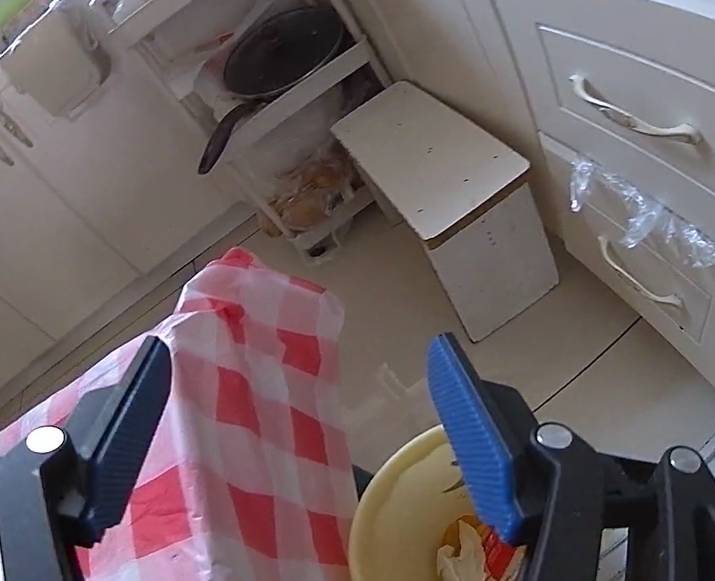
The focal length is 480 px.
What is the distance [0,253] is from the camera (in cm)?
96.4

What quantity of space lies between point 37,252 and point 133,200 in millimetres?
302

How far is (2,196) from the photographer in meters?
0.88

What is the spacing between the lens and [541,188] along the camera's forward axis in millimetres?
608

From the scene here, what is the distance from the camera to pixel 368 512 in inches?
16.05

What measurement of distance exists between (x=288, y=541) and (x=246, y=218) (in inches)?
37.38

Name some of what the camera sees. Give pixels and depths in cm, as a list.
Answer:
- crumpled tissue (464, 564): 48.5 cm
- yellow bin (381, 520): 42.2 cm

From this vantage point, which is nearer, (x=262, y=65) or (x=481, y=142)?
(x=481, y=142)

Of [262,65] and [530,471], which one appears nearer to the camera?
[530,471]

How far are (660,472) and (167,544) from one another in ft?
0.96

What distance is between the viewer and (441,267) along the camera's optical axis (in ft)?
2.04

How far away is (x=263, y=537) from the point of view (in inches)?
12.87

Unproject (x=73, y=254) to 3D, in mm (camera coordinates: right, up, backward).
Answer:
(-717, 74, -1056)

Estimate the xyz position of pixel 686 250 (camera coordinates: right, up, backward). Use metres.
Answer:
(0.303, 0.025, -0.359)

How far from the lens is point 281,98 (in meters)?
0.79

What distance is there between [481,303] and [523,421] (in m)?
0.62

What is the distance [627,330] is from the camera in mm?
629

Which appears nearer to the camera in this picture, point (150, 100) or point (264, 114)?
point (264, 114)
